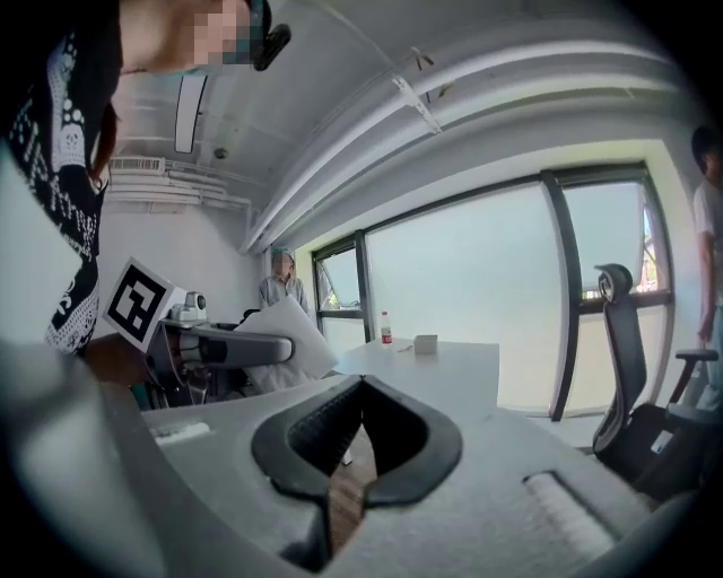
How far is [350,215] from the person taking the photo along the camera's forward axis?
1.454 metres

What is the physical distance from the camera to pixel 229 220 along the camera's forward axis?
2.301 meters

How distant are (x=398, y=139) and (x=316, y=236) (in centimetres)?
128.1

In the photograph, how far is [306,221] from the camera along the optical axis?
6.358 feet

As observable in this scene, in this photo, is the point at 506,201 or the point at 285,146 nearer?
the point at 506,201

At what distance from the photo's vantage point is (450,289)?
1276 mm

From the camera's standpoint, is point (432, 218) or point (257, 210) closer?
point (432, 218)

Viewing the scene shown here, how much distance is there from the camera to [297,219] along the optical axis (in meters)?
1.824

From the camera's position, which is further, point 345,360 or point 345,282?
point 345,282

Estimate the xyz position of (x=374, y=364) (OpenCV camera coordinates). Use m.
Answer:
(0.052, 0.363, 0.787)

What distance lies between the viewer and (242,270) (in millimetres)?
2462

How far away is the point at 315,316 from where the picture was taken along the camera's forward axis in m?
2.333

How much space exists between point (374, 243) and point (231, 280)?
232.7 centimetres

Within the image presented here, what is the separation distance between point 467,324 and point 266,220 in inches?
84.50

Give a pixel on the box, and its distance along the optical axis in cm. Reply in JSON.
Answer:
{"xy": [426, 344], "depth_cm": 83.9}

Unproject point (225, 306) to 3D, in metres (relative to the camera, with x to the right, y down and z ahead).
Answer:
(-2.159, 0.267, 2.226)

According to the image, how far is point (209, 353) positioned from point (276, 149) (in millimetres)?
2908

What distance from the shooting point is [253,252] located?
2526 mm
